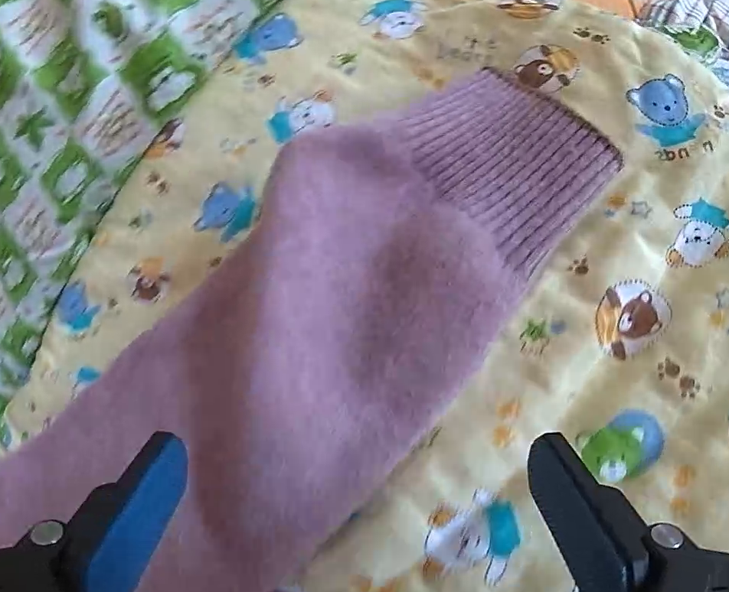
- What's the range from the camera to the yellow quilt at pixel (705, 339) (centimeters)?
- I'd estimate 13.3 cm.
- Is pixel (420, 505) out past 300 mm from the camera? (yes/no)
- No
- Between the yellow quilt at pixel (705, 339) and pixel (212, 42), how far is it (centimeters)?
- Somewhere around 27.9 cm.
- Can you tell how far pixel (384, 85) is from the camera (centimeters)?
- It's 22.4 cm away.
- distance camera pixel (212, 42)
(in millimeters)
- Roughly 235 mm.
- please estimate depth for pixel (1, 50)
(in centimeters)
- Estimated at 18.7 cm.
